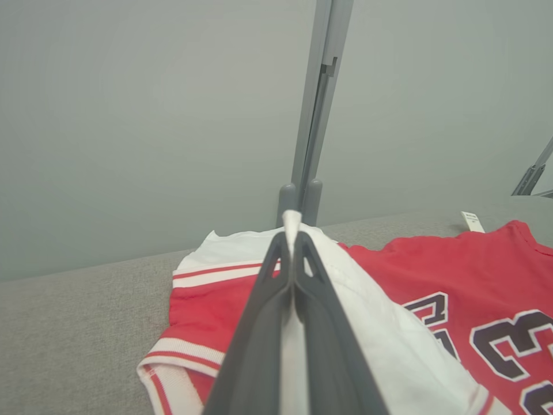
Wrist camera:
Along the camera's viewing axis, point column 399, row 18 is 53.0 centimetres out.
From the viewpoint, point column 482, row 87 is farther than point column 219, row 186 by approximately 10.9 centimetres.
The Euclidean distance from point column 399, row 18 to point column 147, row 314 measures 64.3 centimetres.
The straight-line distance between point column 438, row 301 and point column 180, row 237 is 53.8 centimetres.
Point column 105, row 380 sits 17.6 centimetres from the camera.
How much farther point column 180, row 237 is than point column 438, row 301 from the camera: 42.0 centimetres.
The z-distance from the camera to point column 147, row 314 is 21.9 centimetres.
